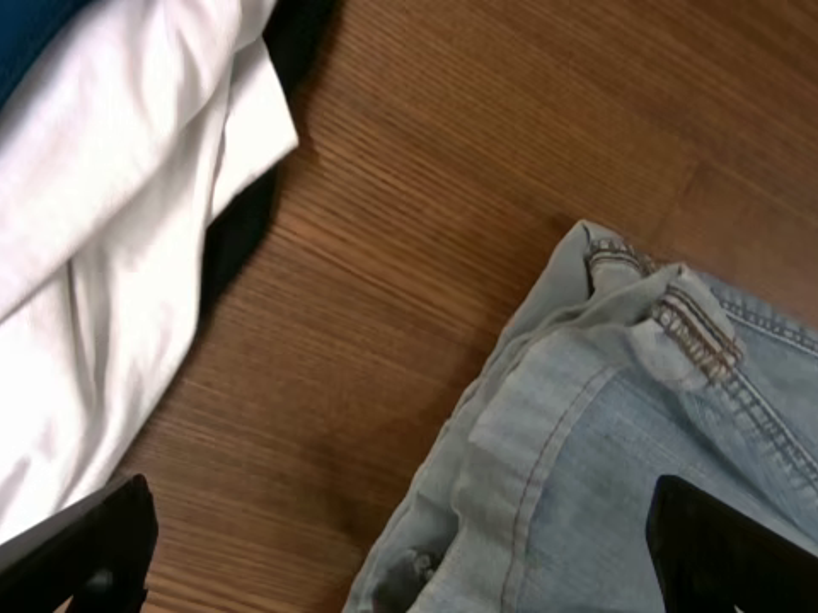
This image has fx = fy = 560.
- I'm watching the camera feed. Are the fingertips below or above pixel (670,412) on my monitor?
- below
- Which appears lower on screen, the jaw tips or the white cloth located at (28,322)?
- the jaw tips
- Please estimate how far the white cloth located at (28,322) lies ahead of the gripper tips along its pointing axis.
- approx. 2.4 in
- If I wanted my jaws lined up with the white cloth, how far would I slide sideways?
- 4.0 in left
